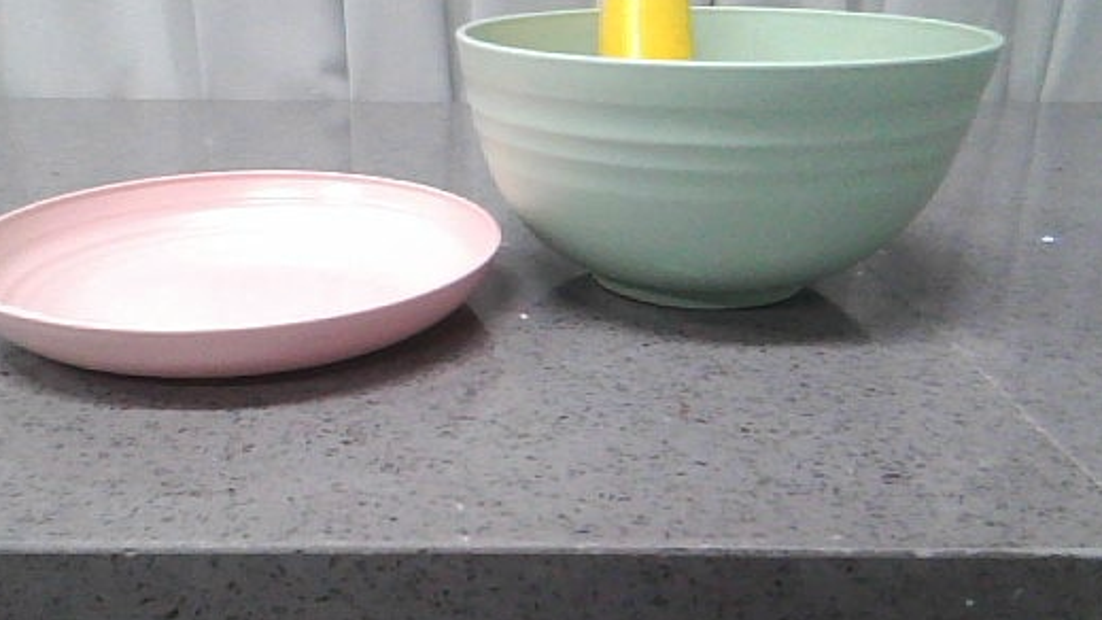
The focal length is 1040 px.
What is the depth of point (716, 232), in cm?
33.9
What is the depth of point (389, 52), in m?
0.82
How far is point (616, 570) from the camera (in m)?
0.25
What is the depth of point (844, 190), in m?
0.33
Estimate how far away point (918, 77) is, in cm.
32.1
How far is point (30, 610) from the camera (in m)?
0.26
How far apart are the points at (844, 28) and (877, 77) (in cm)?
16.3
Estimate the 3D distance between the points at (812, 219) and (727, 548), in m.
0.14
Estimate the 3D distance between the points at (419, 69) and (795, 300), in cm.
50.3
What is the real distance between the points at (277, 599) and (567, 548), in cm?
7.3
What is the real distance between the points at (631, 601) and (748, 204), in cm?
14.2
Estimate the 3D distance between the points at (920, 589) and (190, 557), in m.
0.18
